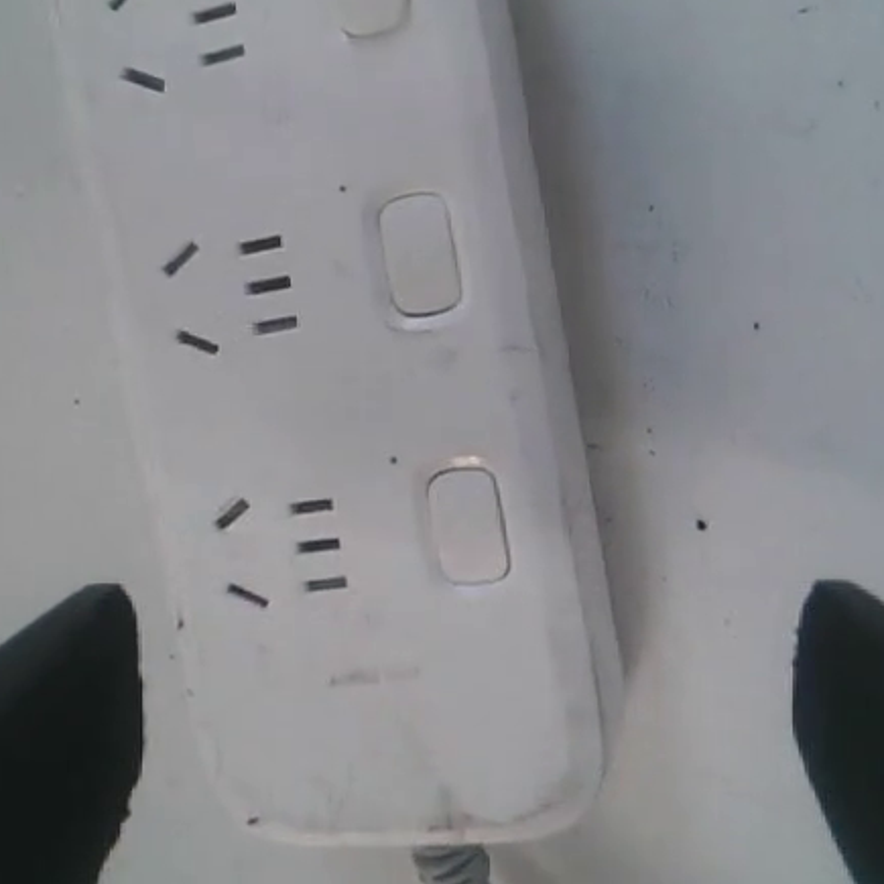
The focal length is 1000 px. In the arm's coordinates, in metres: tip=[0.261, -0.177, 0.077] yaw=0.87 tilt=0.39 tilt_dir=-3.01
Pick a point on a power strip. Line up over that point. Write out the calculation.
Power strip: at (301, 116)
Where the gripper would land: (528, 579)
Offset right in the picture ≈ -0.036 m
Offset up in the picture ≈ 0.069 m
Picture right, in the arm's axes = (cos(yaw), sin(yaw)) = (cos(0.87), sin(0.87)) = (0.645, 0.764)
Picture up, in the arm's axes = (-sin(yaw), cos(yaw)) = (-0.764, 0.645)
Move = offset right × picture right + offset up × picture up = -0.036 × (0.645, 0.764) + 0.069 × (-0.764, 0.645) = (-0.076, 0.017) m
New position = tip + move = (0.261, -0.177) + (-0.076, 0.017) = (0.185, -0.160) m
Distance to move = √((-0.076)² + 0.017²) = 0.078 m
Already lined up (within 0.02 m)? 0.078 ≥ 0.02, so no
